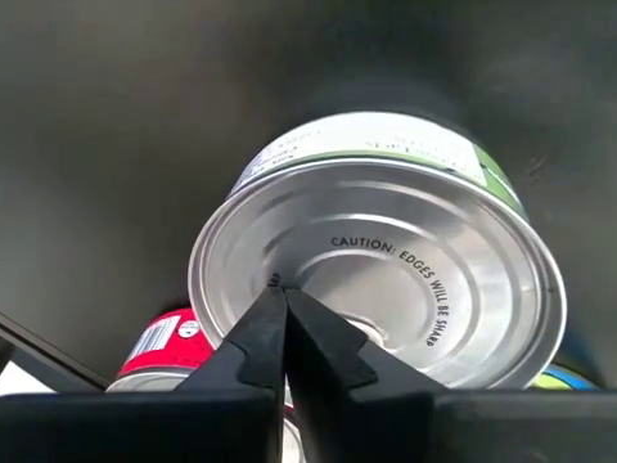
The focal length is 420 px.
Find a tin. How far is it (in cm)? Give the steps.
Pixel: (372, 216)
Edge pixels: (215, 213), (560, 274)
Span in the image = sqrt((560 - 215)^2 + (274 - 213)^2) = 350 px
Physical span ≈ 7.7 cm
Depth = focal length * physical span / span in the image = 420 * 7.7 / 350 = 9.2 cm
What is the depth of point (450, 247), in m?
0.09
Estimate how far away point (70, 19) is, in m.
0.11
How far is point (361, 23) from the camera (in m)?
0.10
